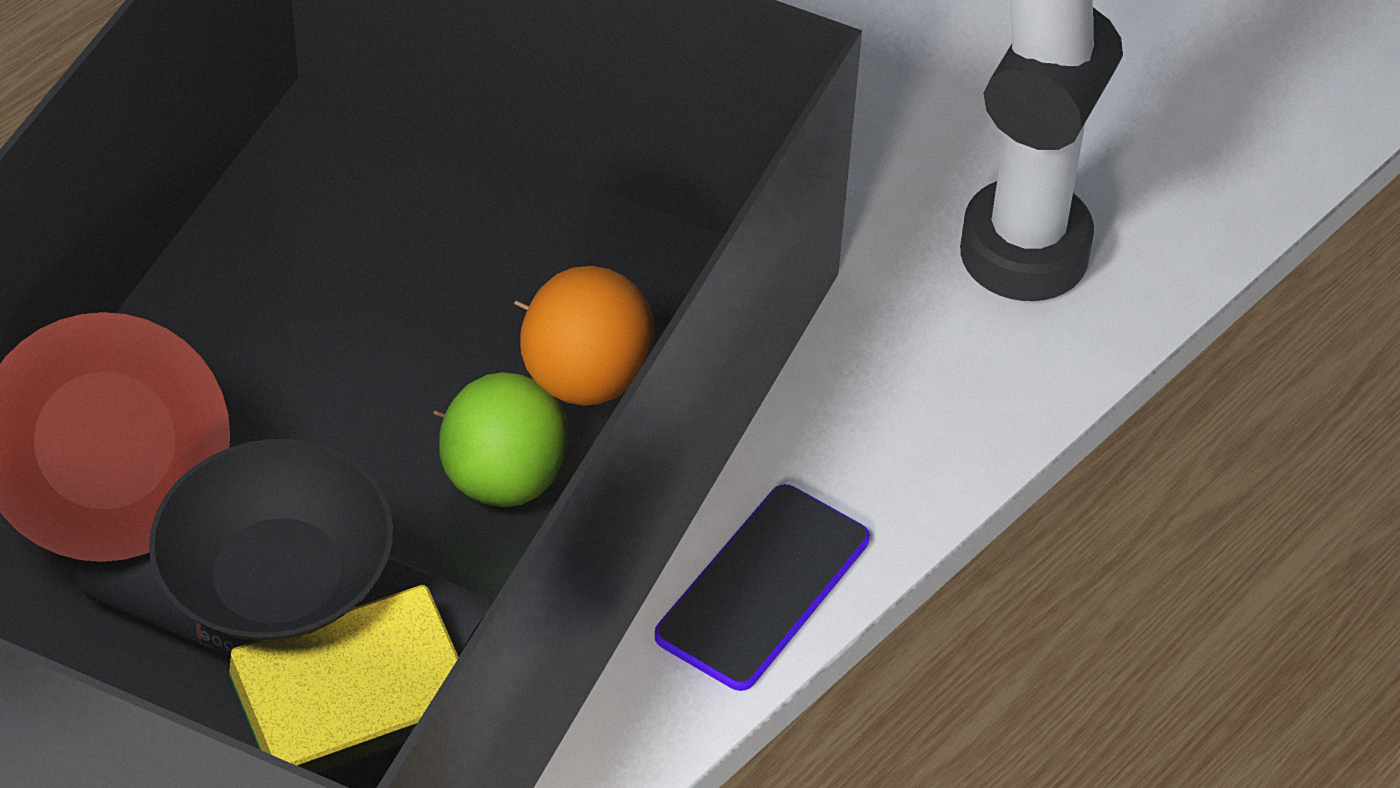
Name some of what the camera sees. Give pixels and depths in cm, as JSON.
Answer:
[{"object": "bowl", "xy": [271, 539], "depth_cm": 181.0}, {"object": "sponge", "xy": [345, 683], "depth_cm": 175.7}]

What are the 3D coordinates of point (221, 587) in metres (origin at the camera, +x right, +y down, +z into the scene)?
(-0.262, 0.106, 1.790)

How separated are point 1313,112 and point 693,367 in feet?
1.903

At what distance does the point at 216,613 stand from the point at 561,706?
20.8cm

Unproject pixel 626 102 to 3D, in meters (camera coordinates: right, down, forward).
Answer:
(-0.047, -0.185, 2.071)

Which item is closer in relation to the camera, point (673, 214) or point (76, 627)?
point (76, 627)

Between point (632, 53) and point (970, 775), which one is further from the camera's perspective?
point (970, 775)

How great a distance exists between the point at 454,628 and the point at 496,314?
0.316m

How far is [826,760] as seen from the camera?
9.648ft

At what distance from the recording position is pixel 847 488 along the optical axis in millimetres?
1999

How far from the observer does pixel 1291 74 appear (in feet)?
7.334

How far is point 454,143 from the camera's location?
7.106 ft

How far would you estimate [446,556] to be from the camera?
6.409 feet

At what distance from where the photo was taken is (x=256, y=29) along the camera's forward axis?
211.0 centimetres

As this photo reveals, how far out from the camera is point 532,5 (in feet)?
6.704

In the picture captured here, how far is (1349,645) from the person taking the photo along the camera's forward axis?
119.61 inches

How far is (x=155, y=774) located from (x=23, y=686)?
0.264 ft

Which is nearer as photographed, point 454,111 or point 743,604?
point 743,604
